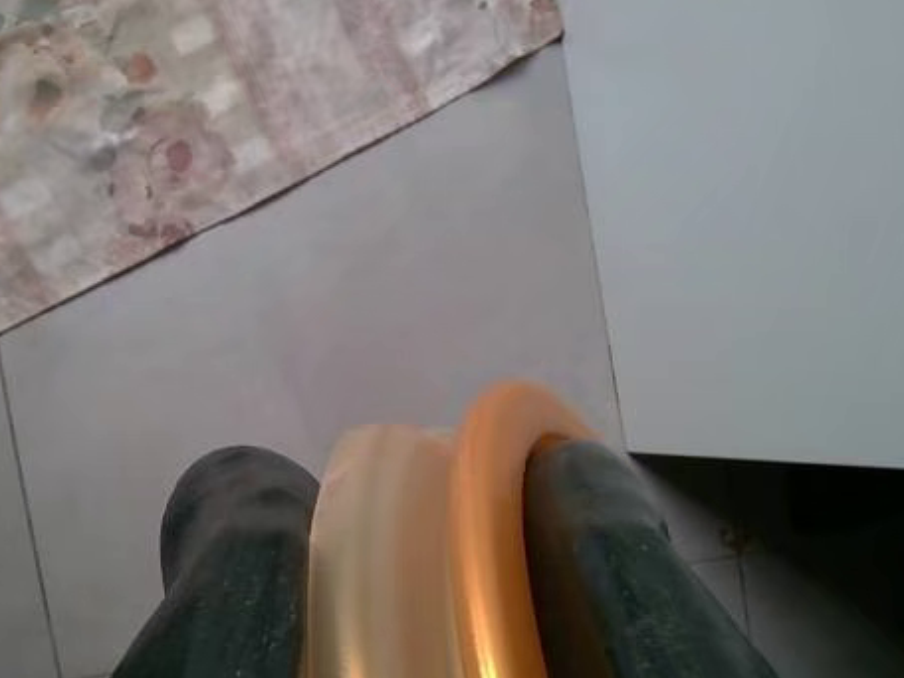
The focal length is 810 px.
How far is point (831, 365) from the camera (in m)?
0.41
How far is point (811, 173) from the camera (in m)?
0.40
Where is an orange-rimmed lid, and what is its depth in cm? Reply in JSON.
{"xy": [490, 635], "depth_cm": 7.0}
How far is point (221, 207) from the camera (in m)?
0.64
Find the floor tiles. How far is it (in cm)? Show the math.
Position in the image: (290, 316)
Endpoints: (28, 494), (589, 244)
Size in the image = sqrt((589 - 28)**2 + (494 - 244)**2) = 614 px
Physical size ~ 50.5 cm
Distance = focal length * physical size / size in the image = 810 * 50.5 / 614 = 66.6 cm
